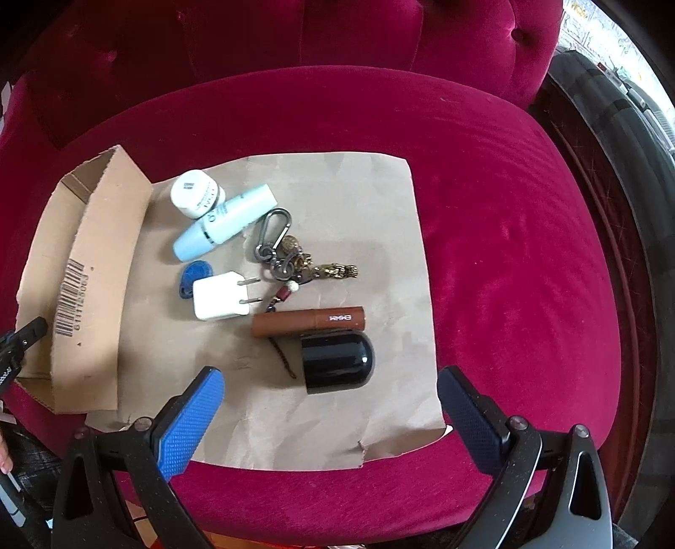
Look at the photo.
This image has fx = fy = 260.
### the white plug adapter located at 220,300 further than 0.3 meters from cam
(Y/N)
N

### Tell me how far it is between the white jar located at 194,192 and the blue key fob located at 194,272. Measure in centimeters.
Just about 6.1 centimeters.

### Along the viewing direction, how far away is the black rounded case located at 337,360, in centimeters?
It's 13.6 centimeters away.

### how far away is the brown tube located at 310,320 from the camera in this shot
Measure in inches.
About 6.2 inches from the camera.

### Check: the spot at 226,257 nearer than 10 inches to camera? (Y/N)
Y

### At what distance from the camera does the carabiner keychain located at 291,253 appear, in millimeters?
That's 184 millimeters.

